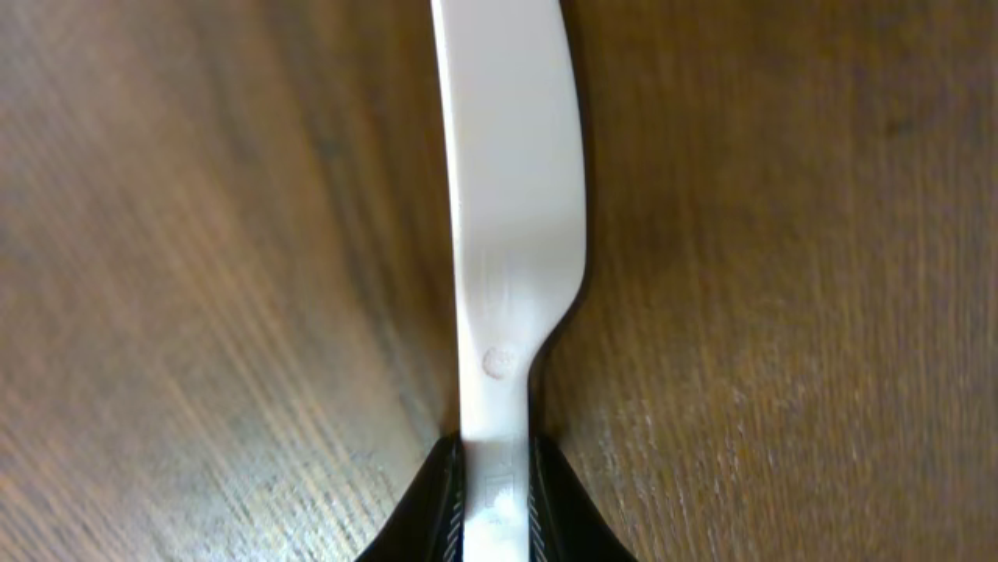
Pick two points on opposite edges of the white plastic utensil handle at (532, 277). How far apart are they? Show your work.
Physical span ≈ 2.1 cm
Edges: (456, 282), (580, 275)
Span in pixels = √((580 - 456)² + (282 - 275)²) = 124 px
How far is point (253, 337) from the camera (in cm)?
8.6
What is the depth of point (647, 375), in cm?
9.8
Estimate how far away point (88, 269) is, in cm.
7.9
